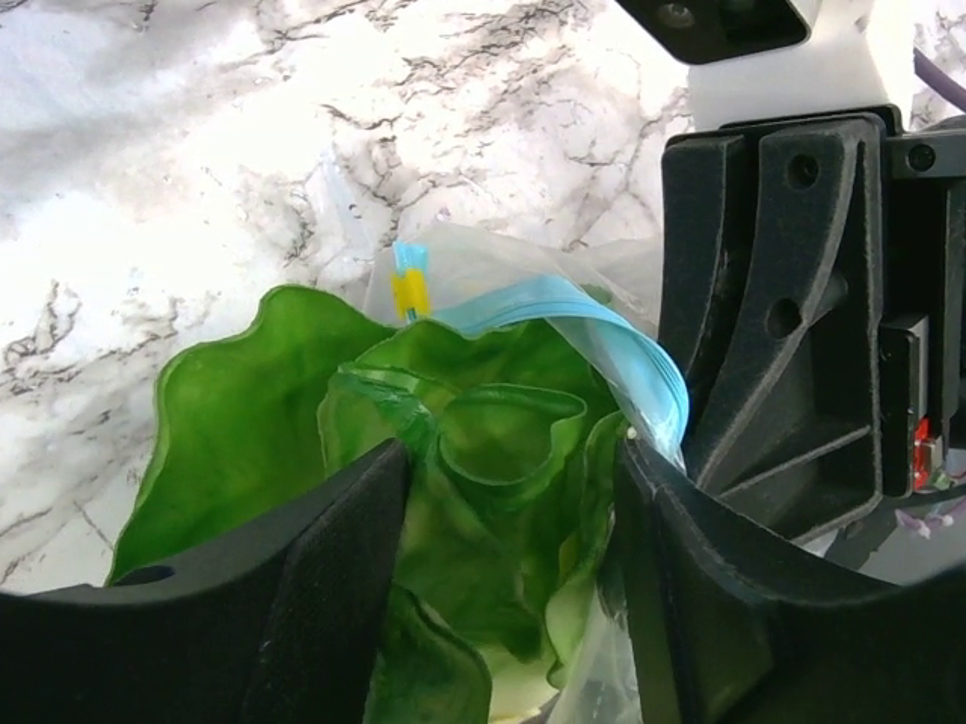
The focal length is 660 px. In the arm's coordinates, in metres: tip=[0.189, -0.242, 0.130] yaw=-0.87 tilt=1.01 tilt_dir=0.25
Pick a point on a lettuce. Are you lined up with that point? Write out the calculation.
Lettuce: at (498, 453)
Where the gripper would land if lowered vertically: (506, 450)
Offset right in the image ≈ -0.001 m
Offset up in the image ≈ 0.000 m
Image right, in the arm's axes = (cos(yaw), sin(yaw)) = (cos(-0.87), sin(-0.87)) = (0.645, -0.764)
Image up, in the arm's axes = (-sin(yaw), cos(yaw)) = (0.764, 0.645)
Move = offset right × image right + offset up × image up = -0.001 × (0.645, -0.764) + 0.000 × (0.764, 0.645) = (-0.001, 0.001) m
New position = tip + move = (0.189, -0.242) + (-0.001, 0.001) = (0.188, -0.241) m
Length of the move = √((-0.001)² + 0.001²) = 0.001 m
Lined up (within 0.02 m)? 0.001 < 0.02, so yes
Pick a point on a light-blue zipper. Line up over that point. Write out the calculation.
Light-blue zipper: at (575, 325)
Where the gripper would land if lowered vertically: (506, 450)
Offset right in the image ≈ 0.010 m
Offset up in the image ≈ 0.028 m
Image right, in the arm's axes = (cos(yaw), sin(yaw)) = (cos(-0.87), sin(-0.87)) = (0.645, -0.764)
Image up, in the arm's axes = (-sin(yaw), cos(yaw)) = (0.764, 0.645)
Move = offset right × image right + offset up × image up = 0.010 × (0.645, -0.764) + 0.028 × (0.764, 0.645) = (0.028, 0.010) m
New position = tip + move = (0.189, -0.242) + (0.028, 0.010) = (0.217, -0.232) m
Length of the move = √(0.028² + 0.010²) = 0.030 m
Already lined up (within 0.02 m)? 0.030 ≥ 0.02, so no
